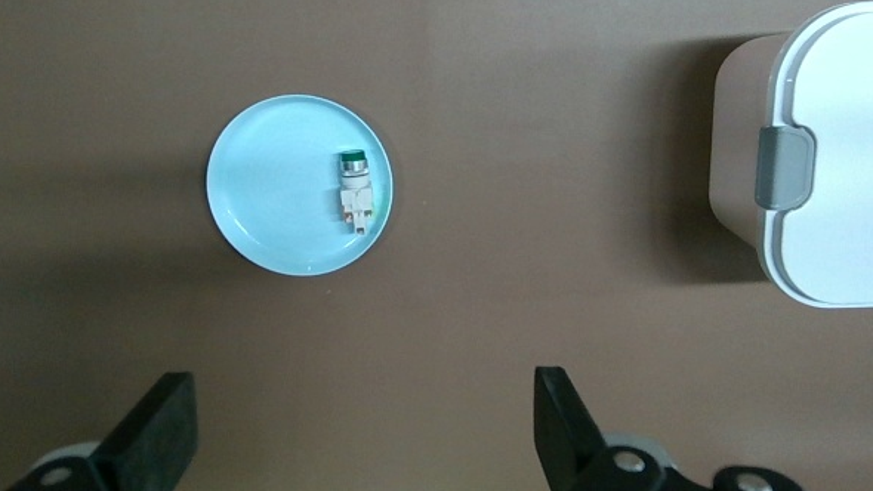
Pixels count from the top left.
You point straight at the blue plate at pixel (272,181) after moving 12.3 cm left and 1.1 cm up.
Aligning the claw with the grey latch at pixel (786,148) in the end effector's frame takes 29.6 cm right and 5.2 cm up.
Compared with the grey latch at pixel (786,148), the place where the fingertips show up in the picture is lower.
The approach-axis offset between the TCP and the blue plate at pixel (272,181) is 41.6 cm.
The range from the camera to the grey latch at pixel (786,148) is 42.6 cm.
